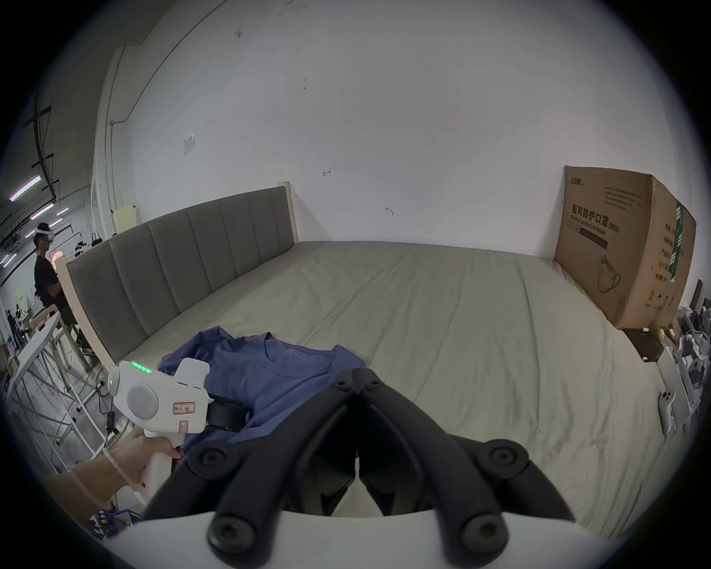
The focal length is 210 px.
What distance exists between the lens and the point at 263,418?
27.9 cm

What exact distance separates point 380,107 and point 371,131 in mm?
137

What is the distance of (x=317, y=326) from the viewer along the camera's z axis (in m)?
0.50

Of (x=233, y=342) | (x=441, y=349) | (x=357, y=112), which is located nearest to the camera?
(x=441, y=349)

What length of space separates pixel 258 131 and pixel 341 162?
2.089 ft

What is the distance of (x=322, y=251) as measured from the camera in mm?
1030

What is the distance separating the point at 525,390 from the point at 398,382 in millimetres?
242

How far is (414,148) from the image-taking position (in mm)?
831

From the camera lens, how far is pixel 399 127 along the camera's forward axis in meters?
0.80

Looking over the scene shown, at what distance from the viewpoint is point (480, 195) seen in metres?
0.82

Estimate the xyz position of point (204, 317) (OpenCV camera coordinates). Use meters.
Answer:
(-0.490, 0.105, 0.566)

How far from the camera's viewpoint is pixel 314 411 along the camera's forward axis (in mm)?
70

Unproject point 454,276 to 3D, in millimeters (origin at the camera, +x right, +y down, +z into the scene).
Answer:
(338, -28, 671)

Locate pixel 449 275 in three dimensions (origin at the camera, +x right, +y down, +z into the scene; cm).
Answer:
(32.4, -3.1, 67.9)

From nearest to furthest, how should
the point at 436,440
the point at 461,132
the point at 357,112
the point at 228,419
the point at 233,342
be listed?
the point at 436,440 → the point at 228,419 → the point at 233,342 → the point at 461,132 → the point at 357,112

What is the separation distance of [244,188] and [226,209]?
643 millimetres

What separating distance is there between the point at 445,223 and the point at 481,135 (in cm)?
47.8

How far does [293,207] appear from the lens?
1.18m

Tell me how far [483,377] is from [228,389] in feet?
1.59

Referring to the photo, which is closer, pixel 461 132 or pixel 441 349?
pixel 441 349

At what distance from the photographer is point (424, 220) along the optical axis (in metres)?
0.98

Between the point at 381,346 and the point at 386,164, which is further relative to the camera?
the point at 386,164
